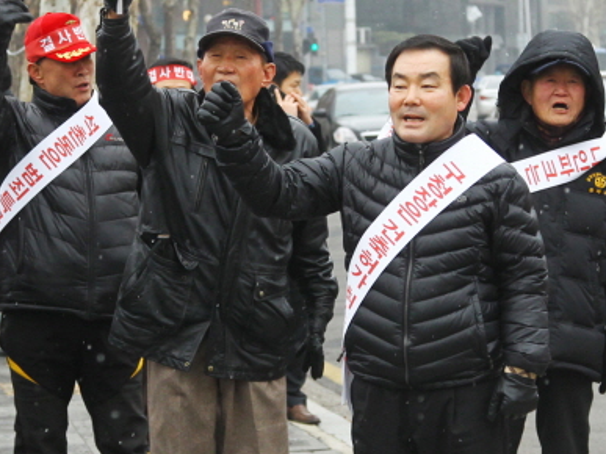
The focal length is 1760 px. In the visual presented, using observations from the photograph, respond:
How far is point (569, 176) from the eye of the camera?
6.01 metres

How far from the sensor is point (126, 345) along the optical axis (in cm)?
550

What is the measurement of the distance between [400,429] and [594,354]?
4.49ft

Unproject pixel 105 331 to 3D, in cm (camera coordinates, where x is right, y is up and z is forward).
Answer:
(-67, -36, 600)

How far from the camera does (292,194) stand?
16.3 ft

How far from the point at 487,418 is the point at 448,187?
637mm

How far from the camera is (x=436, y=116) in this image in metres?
4.88

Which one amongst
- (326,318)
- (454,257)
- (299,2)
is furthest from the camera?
(299,2)

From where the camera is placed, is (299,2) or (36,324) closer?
(36,324)

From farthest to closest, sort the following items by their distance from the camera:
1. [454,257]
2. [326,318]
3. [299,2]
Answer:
[299,2] → [326,318] → [454,257]

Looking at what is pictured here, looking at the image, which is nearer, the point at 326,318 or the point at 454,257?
the point at 454,257

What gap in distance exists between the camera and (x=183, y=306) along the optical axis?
17.9ft

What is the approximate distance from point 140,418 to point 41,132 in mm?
1049

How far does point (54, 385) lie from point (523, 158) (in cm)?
177

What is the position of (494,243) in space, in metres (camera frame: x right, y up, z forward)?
(0.52, -0.05, 4.85)

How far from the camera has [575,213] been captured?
6034 millimetres

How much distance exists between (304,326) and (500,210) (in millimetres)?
1108

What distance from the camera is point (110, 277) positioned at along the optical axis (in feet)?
19.4

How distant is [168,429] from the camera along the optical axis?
5.57 m

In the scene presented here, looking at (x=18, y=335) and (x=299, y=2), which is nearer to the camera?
(x=18, y=335)

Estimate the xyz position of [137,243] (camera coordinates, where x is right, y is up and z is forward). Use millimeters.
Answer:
(-529, -52, 5591)

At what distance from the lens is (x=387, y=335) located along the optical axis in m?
4.80

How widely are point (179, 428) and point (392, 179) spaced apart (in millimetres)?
1196
